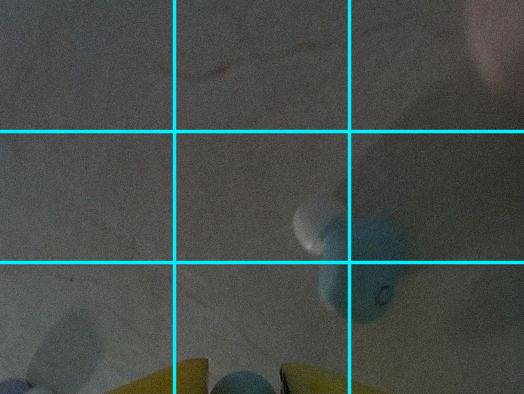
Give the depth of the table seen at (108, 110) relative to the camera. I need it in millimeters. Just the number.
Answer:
132
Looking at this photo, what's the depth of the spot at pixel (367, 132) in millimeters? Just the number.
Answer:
97
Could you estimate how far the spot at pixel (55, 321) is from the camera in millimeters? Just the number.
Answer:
152
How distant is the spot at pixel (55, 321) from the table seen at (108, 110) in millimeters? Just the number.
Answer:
77
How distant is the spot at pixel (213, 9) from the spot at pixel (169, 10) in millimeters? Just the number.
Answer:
14
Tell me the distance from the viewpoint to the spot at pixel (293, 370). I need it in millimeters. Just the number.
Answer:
83
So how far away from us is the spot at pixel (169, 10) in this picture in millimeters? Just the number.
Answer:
119
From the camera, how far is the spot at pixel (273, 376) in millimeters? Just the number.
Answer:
112
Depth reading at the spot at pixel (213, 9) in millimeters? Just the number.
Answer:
112
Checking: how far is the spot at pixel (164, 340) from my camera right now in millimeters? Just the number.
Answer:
128
